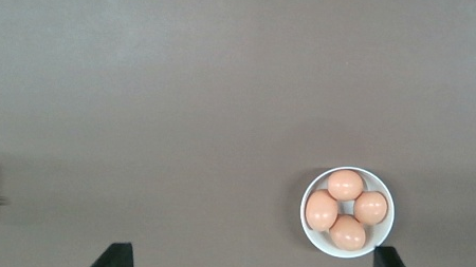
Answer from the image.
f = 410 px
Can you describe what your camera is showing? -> A white bowl holding four brown eggs sits on a plain grey-brown surface, with dark gripper tips at the bottom edge.
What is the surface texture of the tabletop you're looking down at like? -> Plain and mostly smooth
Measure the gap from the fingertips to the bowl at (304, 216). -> 374 millimeters
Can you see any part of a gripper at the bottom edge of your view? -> Yes, dark gripper tips show at the bottom edge.
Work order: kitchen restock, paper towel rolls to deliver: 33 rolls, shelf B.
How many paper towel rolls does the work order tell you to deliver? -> The work order says to deliver 33 rolls.
